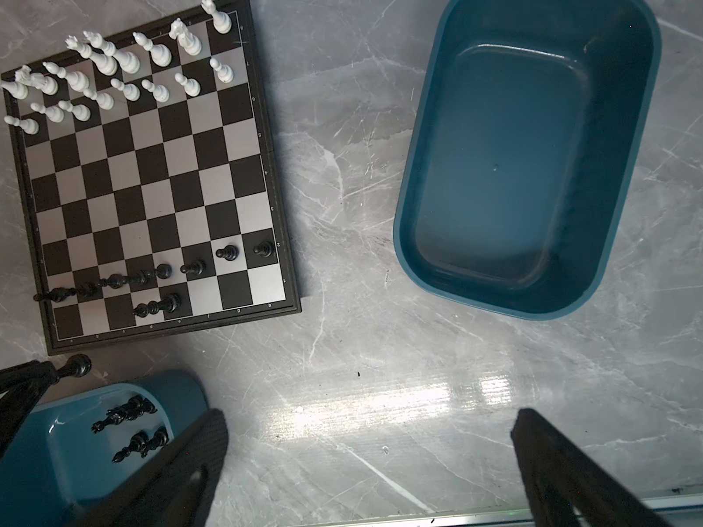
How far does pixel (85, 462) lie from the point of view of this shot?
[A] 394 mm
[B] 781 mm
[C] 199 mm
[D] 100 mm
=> [A]
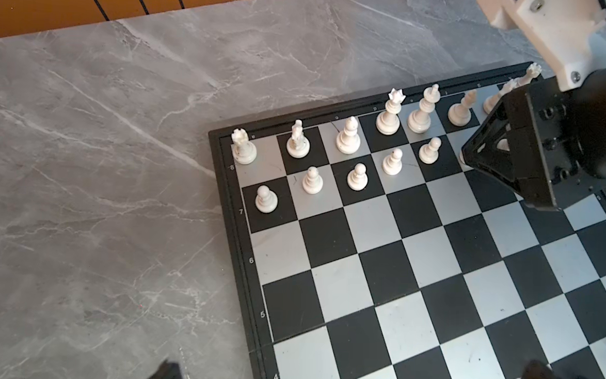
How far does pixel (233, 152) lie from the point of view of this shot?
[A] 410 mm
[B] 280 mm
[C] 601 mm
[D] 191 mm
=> [B]
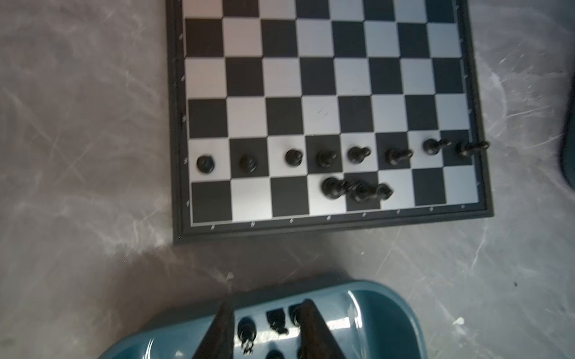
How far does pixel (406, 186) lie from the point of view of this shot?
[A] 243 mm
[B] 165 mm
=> [A]
